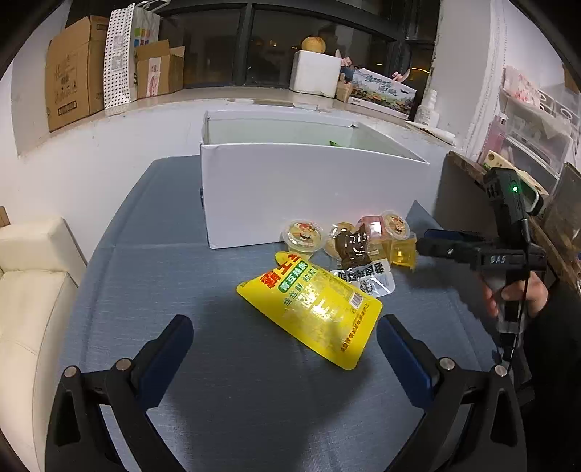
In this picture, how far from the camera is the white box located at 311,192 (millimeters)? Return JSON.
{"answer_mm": 226}
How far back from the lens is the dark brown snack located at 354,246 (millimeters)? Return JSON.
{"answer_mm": 233}
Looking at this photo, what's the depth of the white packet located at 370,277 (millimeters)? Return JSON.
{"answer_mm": 232}
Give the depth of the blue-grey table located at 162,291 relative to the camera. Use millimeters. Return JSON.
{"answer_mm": 194}
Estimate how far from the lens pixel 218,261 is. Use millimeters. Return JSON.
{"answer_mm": 232}
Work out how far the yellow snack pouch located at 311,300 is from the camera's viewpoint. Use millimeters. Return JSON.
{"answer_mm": 194}
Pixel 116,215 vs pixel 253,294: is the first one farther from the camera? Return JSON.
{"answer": true}
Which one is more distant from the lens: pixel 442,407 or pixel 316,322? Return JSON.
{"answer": "pixel 316,322"}
